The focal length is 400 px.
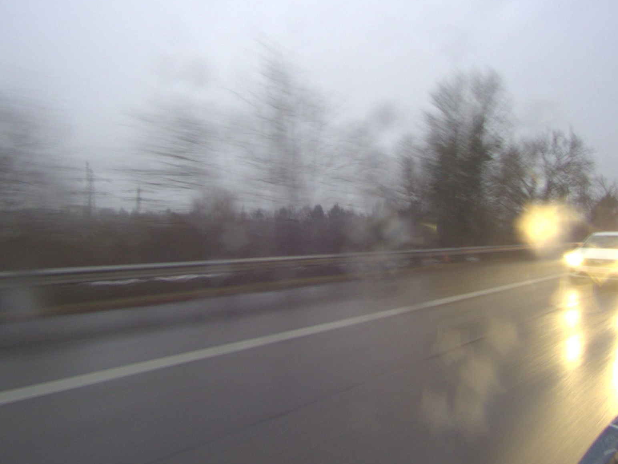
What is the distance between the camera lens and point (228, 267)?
10.0 m

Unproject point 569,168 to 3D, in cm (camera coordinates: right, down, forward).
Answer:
(2532, -594, 3899)

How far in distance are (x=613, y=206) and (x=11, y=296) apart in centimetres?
6587

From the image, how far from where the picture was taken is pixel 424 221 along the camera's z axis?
2430 cm

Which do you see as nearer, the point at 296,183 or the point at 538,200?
the point at 296,183

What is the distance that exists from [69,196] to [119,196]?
1686 mm

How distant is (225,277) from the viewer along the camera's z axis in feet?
46.5

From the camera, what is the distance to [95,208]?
1252cm

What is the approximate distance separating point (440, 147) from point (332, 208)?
1137cm

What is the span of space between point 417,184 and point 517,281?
17.9 metres

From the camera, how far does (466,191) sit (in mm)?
23948

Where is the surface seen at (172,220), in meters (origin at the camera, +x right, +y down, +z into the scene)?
(-4.63, -0.36, 13.40)

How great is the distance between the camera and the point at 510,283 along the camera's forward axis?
440 inches

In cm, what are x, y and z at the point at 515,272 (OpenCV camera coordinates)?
(729, 136, 1418)

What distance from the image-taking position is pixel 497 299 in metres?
8.77

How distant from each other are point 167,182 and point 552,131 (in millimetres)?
39363

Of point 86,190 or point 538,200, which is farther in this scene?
point 538,200

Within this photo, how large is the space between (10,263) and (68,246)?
1477mm

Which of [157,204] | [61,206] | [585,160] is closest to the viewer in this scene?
[61,206]

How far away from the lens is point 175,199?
12.8 metres

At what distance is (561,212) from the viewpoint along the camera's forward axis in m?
44.2

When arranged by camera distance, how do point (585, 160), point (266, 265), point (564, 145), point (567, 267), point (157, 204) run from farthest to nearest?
point (564, 145) > point (585, 160) > point (157, 204) > point (567, 267) > point (266, 265)

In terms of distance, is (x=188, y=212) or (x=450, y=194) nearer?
(x=188, y=212)
